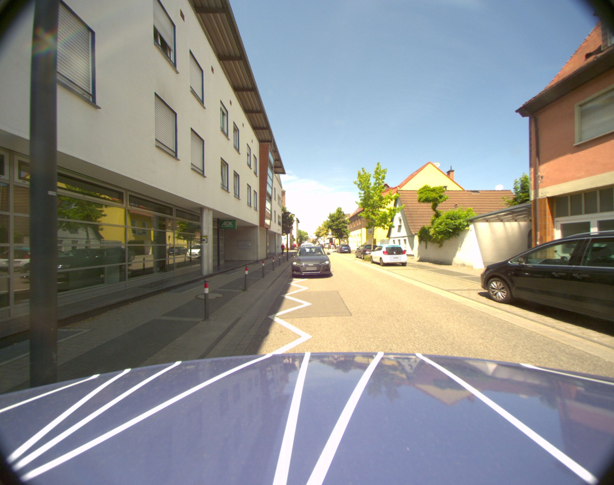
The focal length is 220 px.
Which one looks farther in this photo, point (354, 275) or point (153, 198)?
point (354, 275)

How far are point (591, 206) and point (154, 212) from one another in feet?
52.0

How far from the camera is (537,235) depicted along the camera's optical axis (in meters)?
8.51

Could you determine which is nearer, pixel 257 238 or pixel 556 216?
pixel 556 216

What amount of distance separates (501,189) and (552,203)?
1838 cm

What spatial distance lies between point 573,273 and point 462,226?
31.9 feet

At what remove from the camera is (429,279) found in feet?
32.4

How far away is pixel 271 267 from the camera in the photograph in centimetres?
1500

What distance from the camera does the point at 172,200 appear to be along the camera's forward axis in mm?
6882

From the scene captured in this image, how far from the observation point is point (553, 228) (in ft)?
27.1

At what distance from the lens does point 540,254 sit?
4.63m

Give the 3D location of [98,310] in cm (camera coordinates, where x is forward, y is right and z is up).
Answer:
(470, -457, -143)

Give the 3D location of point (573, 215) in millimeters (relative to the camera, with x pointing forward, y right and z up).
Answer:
(7664, 9421, 1033)

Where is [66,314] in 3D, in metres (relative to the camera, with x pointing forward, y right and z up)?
(4.39, -4.92, -1.41)

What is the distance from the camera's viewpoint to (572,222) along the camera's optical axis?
25.1 feet

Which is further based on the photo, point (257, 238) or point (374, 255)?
point (257, 238)

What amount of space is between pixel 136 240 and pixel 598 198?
139ft

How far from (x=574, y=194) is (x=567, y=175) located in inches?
29.1

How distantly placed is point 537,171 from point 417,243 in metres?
10.2

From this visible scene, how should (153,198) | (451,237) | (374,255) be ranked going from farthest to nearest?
(374,255) > (451,237) > (153,198)

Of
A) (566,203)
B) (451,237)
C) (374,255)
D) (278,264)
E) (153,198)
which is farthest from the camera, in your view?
(278,264)

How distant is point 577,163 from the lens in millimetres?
7288

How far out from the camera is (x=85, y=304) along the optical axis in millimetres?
4944
